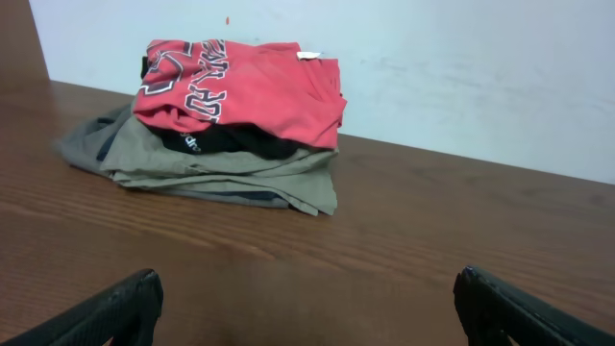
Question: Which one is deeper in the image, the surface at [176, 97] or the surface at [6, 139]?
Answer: the surface at [6, 139]

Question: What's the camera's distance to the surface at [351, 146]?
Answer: 59.3 centimeters

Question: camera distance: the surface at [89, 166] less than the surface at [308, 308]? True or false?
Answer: false

